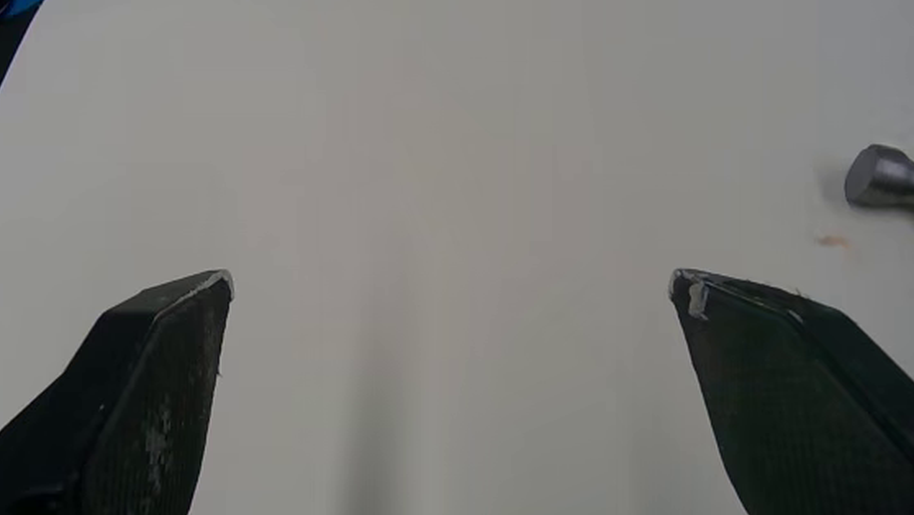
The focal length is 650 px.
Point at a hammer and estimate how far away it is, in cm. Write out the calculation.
Position in the image: (882, 177)
Opposite edges: (882, 146), (882, 207)
Size in pixels = 207 − 146 = 61 px
Physical size ≈ 2.0 cm
Depth = focal length × physical size ÷ size in pixels = 650 × 2.0 ÷ 61 = 21.3 cm
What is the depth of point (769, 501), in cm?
7.7
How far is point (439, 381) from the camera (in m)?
0.194
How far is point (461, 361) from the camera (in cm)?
19.6
